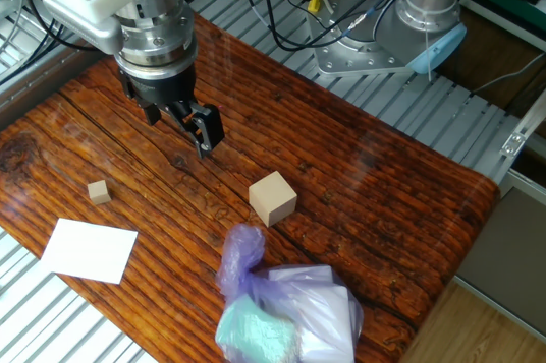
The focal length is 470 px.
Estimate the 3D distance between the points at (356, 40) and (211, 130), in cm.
55.4
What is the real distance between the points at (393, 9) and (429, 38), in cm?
9.5
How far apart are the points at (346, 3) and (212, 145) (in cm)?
53.0
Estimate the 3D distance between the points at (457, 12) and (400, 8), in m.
0.099
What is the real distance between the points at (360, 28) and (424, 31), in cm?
16.2
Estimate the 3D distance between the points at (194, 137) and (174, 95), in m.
0.076
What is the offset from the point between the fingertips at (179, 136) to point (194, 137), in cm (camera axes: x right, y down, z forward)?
2.9, 0.7, -6.1
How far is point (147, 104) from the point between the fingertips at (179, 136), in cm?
7.3
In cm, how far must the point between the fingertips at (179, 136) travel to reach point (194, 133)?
7.5
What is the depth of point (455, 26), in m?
0.850
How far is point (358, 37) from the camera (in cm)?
98.5
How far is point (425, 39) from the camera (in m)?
0.847
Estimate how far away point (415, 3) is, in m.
0.803
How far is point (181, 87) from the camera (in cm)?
52.6
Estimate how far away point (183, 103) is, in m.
0.546
